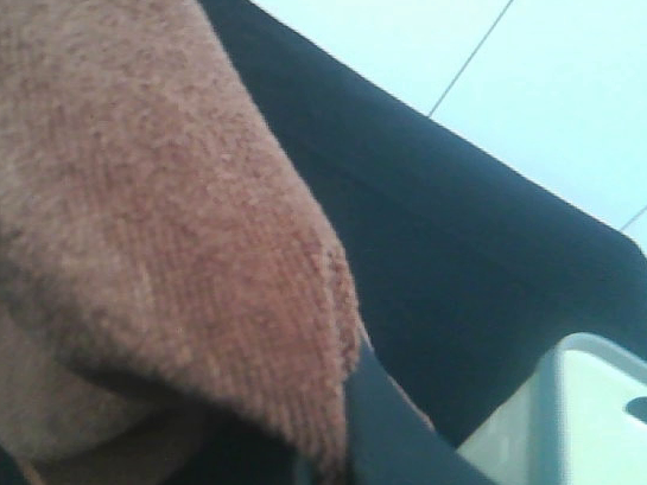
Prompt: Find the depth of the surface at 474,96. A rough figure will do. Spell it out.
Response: Seventy-two centimetres

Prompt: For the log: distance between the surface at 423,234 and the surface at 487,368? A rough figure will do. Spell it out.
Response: Fifteen centimetres

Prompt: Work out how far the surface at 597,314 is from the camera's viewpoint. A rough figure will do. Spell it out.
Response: Sixty-five centimetres

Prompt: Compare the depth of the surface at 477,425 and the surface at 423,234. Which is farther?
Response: The surface at 423,234

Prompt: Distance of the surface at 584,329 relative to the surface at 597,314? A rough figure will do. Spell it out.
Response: Three centimetres

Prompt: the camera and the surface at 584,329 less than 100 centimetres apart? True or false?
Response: True

